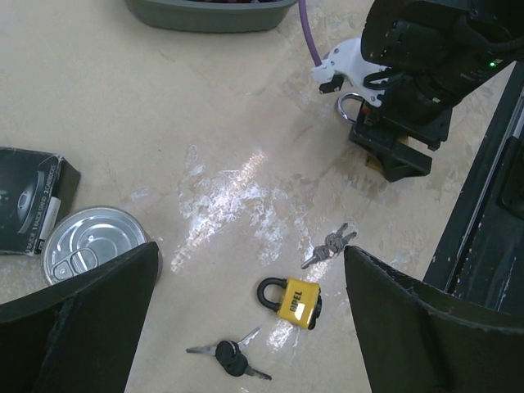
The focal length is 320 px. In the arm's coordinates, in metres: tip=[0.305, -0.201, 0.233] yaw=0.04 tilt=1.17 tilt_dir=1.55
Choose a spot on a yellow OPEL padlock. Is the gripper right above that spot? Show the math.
Yellow OPEL padlock: pixel (299, 307)
Going straight down, the gripper lands at: (226, 282)
Offset right in the picture ≈ 0.076 m
Offset up in the picture ≈ -0.026 m
Picture right, in the arm's axes = (cos(yaw), sin(yaw)) = (cos(0.04), sin(0.04)) = (0.999, 0.040)
Picture up, in the arm's axes = (-sin(yaw), cos(yaw)) = (-0.040, 0.999)
Move = offset right · picture right + offset up · picture up = 0.076 · (0.999, 0.040) + (-0.026) · (-0.040, 0.999) = (0.077, -0.023) m
New position = tip + move = (0.305, -0.201) + (0.077, -0.023) = (0.382, -0.224) m
Length of the move = √(0.077² + (-0.023)²) = 0.080 m
Lined up (within 0.02 m)? 0.080 ≥ 0.02, so no
